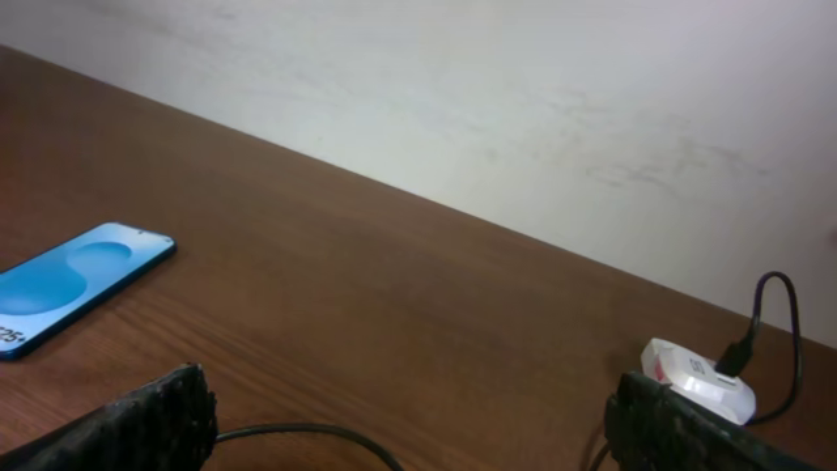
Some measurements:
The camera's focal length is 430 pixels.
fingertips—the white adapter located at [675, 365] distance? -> About 12.8 inches.
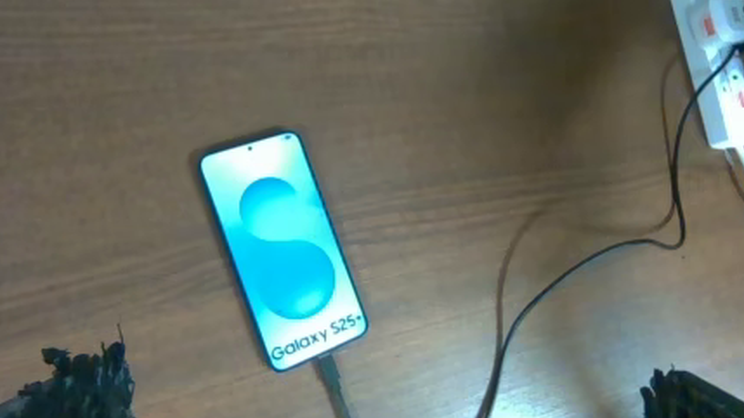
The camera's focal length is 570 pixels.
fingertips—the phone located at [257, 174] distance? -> About 12.7 inches.
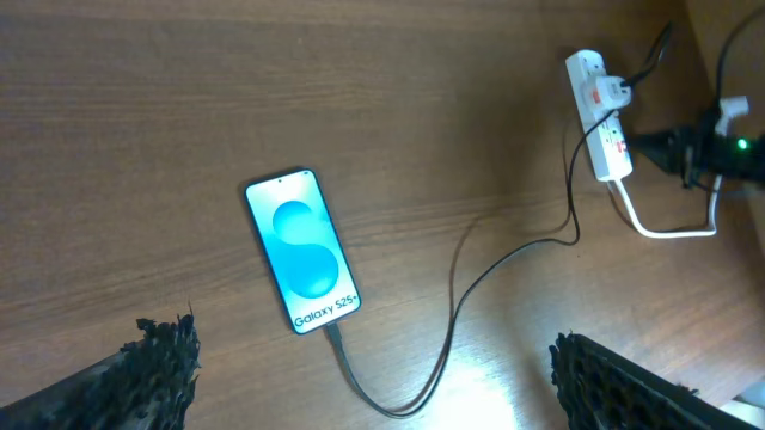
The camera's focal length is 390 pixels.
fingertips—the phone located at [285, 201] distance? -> About 12.7 inches.
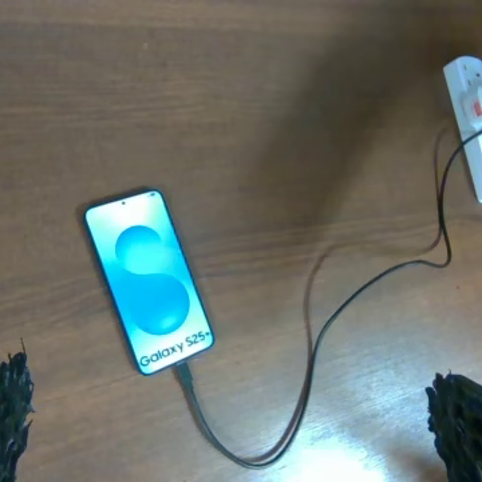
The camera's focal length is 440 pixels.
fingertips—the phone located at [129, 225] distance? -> About 12.7 inches.
